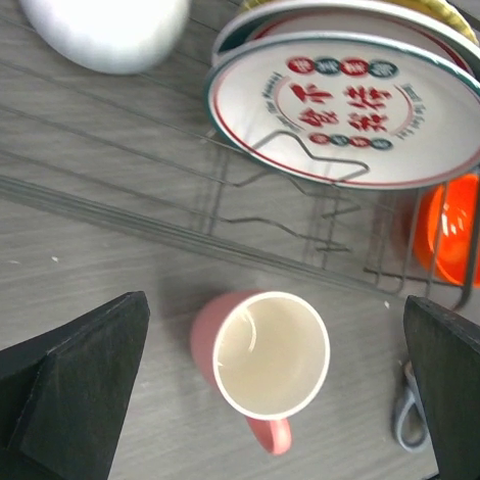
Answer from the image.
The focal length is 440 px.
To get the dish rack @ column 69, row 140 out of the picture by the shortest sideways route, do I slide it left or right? left
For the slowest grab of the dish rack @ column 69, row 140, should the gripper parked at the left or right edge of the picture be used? right
